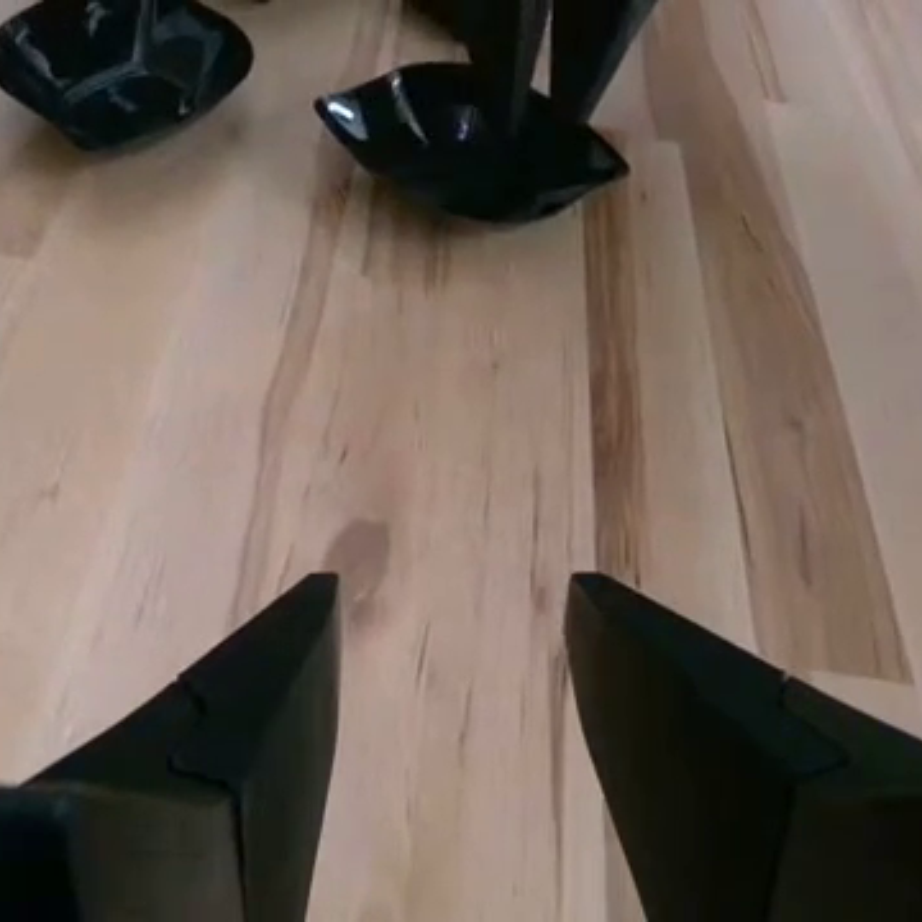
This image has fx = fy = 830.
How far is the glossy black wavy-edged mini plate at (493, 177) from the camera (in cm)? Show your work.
True size ≈ 9.5 cm
Opposite edges: (342, 92), (588, 192)
Size in the image = √((588 - 342)² + (192 - 92)²) = 266 px
Distance from the camera = focal length · true size / size in the image = 830 · 9.5 / 266 = 29.6 cm
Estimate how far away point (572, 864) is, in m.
0.186
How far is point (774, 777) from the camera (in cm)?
5.9
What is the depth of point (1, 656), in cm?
19.3
